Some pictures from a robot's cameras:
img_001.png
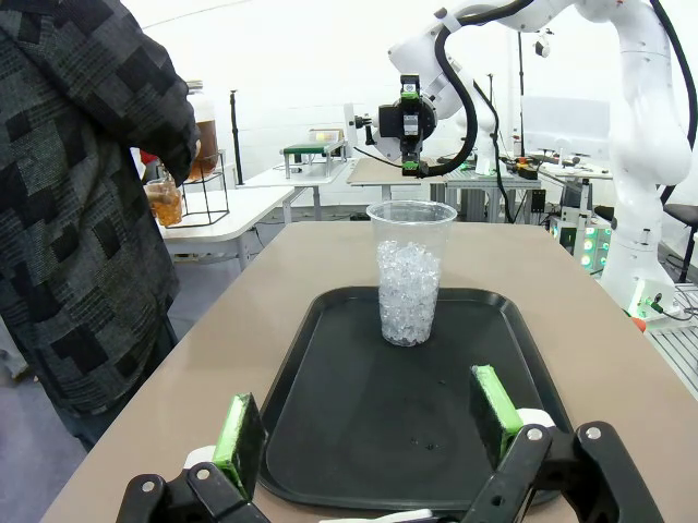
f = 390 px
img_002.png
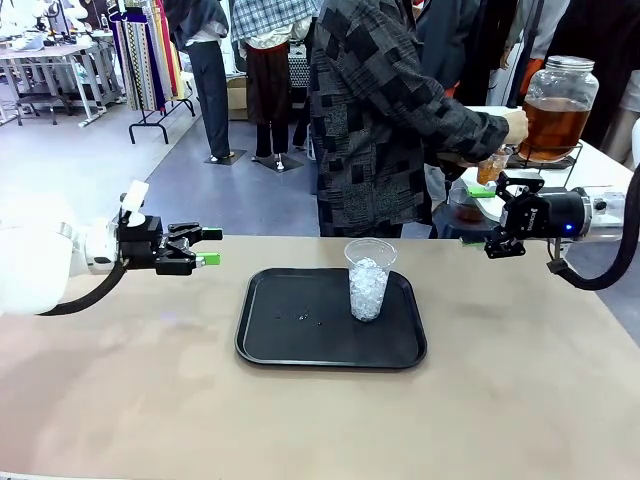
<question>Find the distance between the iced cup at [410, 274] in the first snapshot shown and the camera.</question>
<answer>0.39 m</answer>
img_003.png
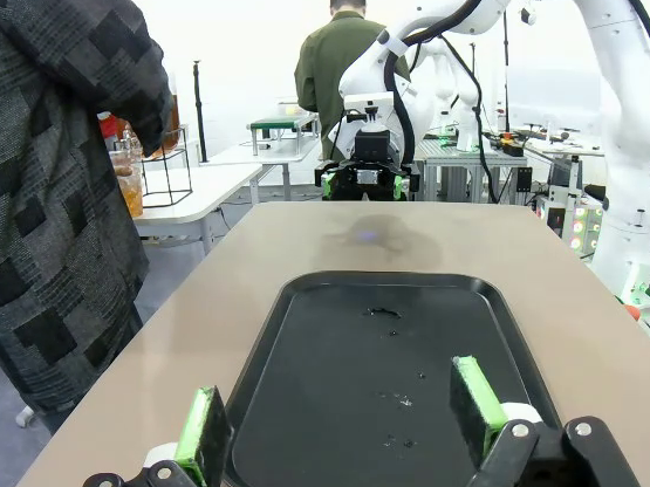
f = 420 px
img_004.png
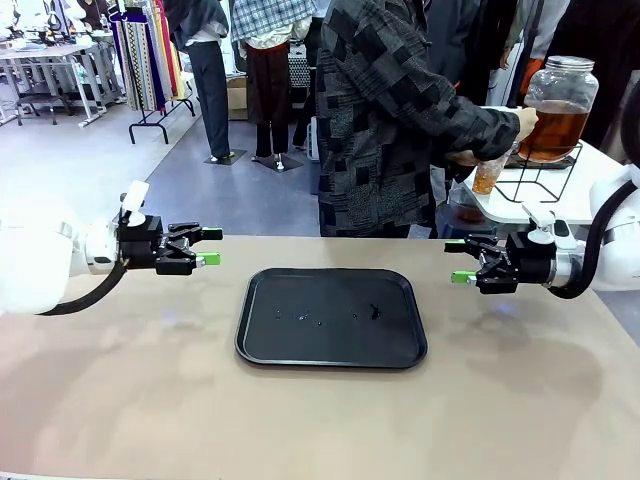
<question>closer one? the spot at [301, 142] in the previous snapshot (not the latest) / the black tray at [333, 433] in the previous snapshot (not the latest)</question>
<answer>The black tray at [333, 433] in the previous snapshot (not the latest)</answer>
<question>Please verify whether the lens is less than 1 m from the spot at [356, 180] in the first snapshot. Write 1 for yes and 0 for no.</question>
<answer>0</answer>
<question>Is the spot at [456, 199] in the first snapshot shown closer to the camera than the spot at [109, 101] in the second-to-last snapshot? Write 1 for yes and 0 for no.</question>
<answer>0</answer>
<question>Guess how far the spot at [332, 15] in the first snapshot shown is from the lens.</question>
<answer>3.15 m</answer>
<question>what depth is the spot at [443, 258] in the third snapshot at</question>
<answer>0.61 m</answer>
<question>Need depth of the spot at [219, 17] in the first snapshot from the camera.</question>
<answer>3.24 m</answer>
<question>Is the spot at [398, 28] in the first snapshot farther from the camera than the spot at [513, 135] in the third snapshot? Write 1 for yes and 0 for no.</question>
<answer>1</answer>
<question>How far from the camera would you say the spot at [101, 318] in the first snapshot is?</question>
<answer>0.41 m</answer>
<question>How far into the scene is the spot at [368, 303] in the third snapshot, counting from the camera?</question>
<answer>0.49 m</answer>
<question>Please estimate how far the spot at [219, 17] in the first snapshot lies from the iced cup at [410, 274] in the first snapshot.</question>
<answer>4.19 m</answer>
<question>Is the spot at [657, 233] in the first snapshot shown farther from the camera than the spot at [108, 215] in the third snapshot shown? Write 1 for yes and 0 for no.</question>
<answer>1</answer>
